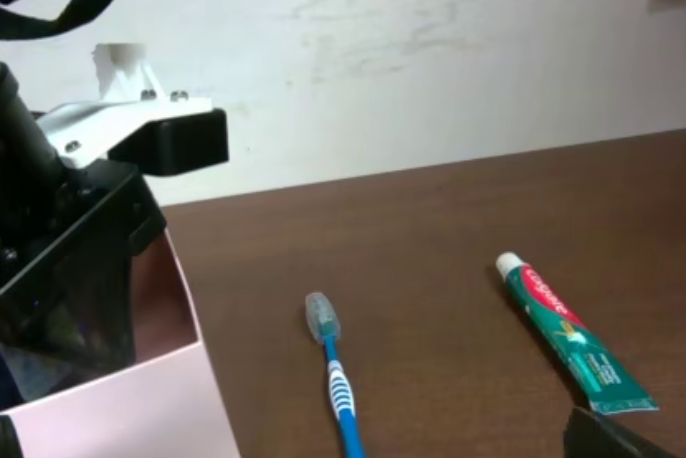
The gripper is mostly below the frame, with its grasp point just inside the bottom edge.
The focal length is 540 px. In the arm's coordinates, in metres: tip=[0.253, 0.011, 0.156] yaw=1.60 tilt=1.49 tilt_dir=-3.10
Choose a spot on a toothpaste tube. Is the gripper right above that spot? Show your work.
Toothpaste tube: at (615, 392)
Where the gripper would land: below the picture
Error right in the picture ≈ 0.154 m
Error up in the picture ≈ 0.144 m
Picture right, in the arm's axes = (cos(yaw), sin(yaw)) = (cos(1.60), sin(1.60)) = (-0.029, 1.000)
Picture up, in the arm's axes = (-sin(yaw), cos(yaw)) = (-1.000, -0.029)
Move = error right · picture right + error up · picture up = 0.154 · (-0.029, 1.000) + 0.144 · (-1.000, -0.029) = (-0.148, 0.150) m
New position = tip + move = (0.253, 0.011) + (-0.148, 0.150) = (0.105, 0.161) m
Length of the move = √((-0.148)² + 0.150²) = 0.211 m
Lined up (within 0.02 m)? 0.211 ≥ 0.02, so no
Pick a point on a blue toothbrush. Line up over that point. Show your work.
Blue toothbrush: at (321, 316)
Where the gripper would land: below the picture
Error right in the picture ≈ 0.004 m
Error up in the picture ≈ 0.235 m
Picture right, in the arm's axes = (cos(yaw), sin(yaw)) = (cos(1.60), sin(1.60)) = (-0.029, 1.000)
Picture up, in the arm's axes = (-sin(yaw), cos(yaw)) = (-1.000, -0.029)
Move = error right · picture right + error up · picture up = 0.004 · (-0.029, 1.000) + 0.235 · (-1.000, -0.029) = (-0.235, -0.003) m
New position = tip + move = (0.253, 0.011) + (-0.235, -0.003) = (0.018, 0.008) m
Length of the move = √((-0.235)² + (-0.003)²) = 0.235 m
Lined up to begin with (within 0.02 m)? 0.235 ≥ 0.02, so no
